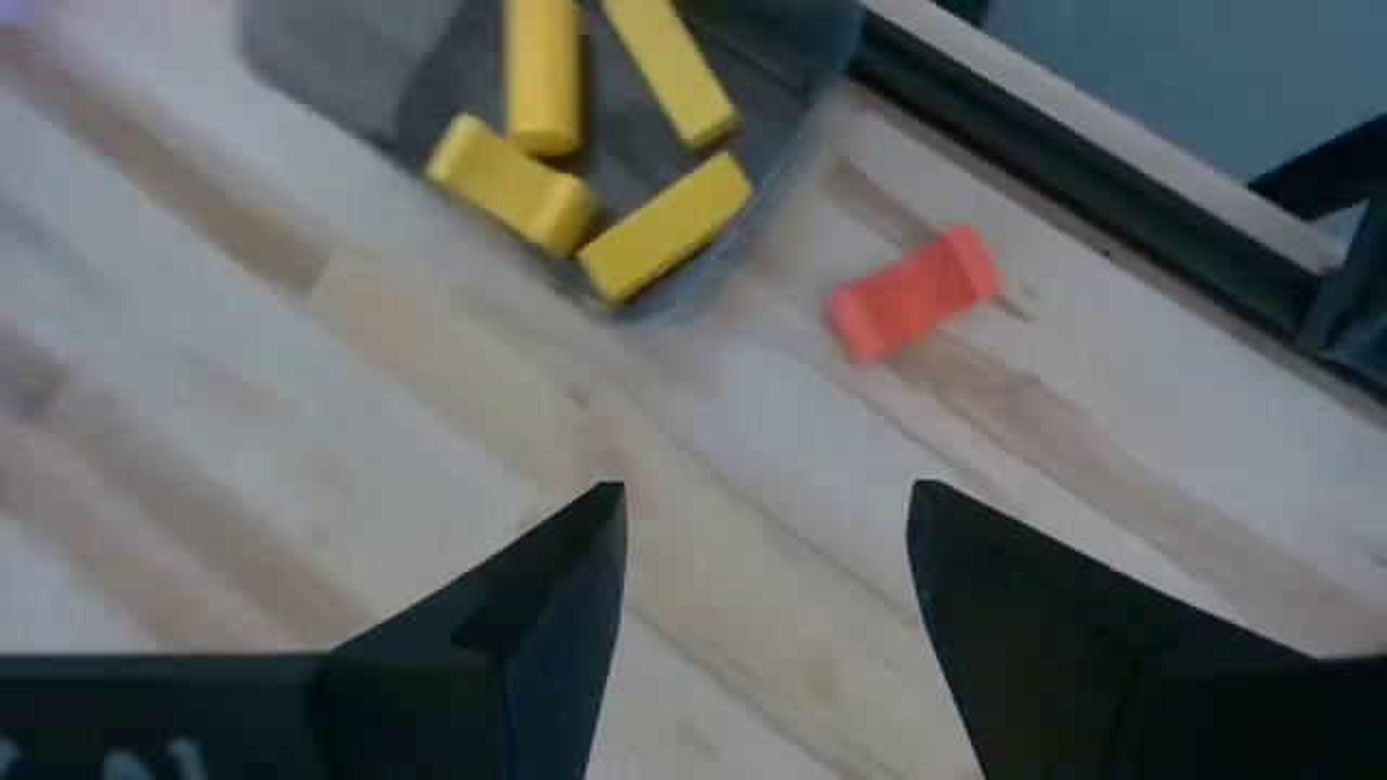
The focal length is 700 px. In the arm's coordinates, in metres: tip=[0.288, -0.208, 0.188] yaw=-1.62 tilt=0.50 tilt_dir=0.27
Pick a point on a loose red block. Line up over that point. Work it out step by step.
Loose red block: pixel (911, 293)
Spot straight below the gripper: (805, 488)
Gap right in the picture ≈ 0.042 m
Gap up in the picture ≈ 0.076 m
Picture right, in the arm's axes = (cos(yaw), sin(yaw)) = (cos(-1.62), sin(-1.62)) = (-0.049, -0.999)
Picture up, in the arm's axes = (-sin(yaw), cos(yaw)) = (0.999, -0.049)
Move = gap right × picture right + gap up × picture up = 0.042 × (-0.049, -0.999) + 0.076 × (0.999, -0.049) = (0.074, -0.046) m
New position = tip + move = (0.288, -0.208) + (0.074, -0.046) = (0.362, -0.254) m
Length of the move = √(0.074² + (-0.046)²) = 0.087 m
Lined up before the move (within 0.02 m)? 0.087 ≥ 0.02, so no
